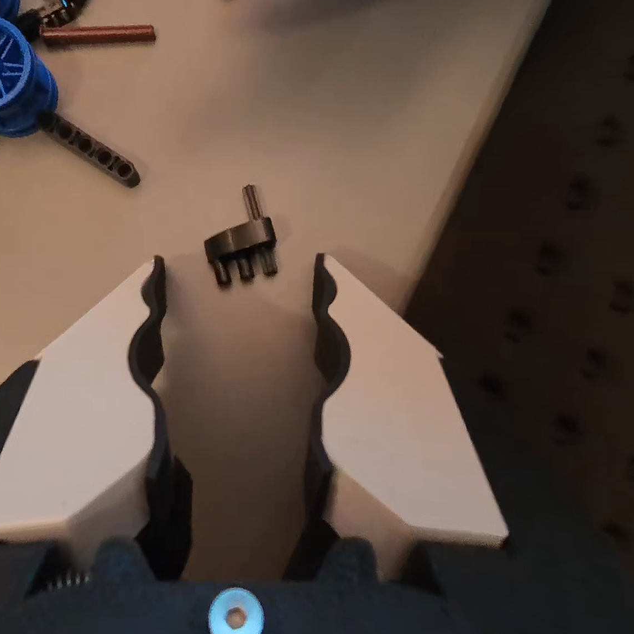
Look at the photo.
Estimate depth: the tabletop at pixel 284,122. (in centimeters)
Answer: 15.6
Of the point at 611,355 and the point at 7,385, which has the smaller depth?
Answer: point at 7,385
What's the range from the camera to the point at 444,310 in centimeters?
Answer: 14.6
